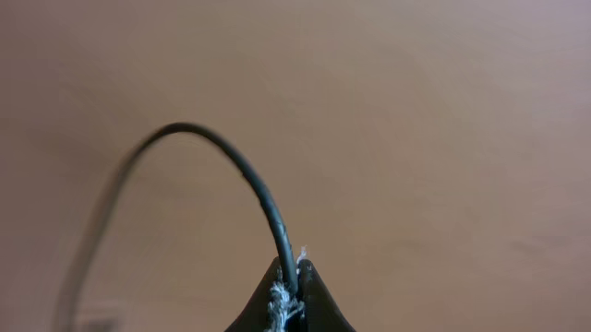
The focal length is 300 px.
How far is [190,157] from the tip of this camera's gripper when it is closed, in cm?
17.1

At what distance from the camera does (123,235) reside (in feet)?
0.889

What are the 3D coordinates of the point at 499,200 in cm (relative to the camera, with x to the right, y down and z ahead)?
(19.1, 3.2, 28.1)

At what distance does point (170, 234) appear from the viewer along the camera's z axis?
10.83 inches

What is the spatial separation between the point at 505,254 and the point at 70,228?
1.480 feet

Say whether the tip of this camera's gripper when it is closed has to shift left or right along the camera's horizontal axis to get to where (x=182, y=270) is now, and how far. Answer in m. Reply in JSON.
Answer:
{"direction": "left", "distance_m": 0.115}

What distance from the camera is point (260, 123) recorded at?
23.0cm

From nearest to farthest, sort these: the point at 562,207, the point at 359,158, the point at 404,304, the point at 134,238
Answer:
the point at 359,158 → the point at 134,238 → the point at 562,207 → the point at 404,304

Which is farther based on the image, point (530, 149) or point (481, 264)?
point (481, 264)

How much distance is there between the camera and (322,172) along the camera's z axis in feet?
0.836

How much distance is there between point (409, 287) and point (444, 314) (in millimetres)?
96

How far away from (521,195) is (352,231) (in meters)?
0.162

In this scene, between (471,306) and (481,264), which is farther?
(471,306)

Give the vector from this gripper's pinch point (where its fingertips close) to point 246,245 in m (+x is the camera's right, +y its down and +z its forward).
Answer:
(-0.048, 0.043, 0.196)

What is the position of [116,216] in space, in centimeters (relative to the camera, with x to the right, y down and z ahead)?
(-15.8, 4.3, 26.1)

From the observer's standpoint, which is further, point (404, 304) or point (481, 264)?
point (404, 304)

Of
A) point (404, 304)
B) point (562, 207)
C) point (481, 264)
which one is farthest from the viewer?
point (404, 304)

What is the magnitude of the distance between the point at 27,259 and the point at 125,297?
0.097 m

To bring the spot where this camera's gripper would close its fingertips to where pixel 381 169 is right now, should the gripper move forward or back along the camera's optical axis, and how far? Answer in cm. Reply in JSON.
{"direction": "forward", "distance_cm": 16.1}

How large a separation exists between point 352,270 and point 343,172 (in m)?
0.136

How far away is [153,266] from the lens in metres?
0.294

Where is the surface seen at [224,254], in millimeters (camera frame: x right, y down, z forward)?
(-71, 87, 297)

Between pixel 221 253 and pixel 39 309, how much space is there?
21.4cm

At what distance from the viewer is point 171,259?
0.960 feet

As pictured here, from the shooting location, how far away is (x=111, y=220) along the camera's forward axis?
0.863ft

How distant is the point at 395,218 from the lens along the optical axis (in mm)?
286

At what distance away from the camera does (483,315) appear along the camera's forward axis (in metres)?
0.419
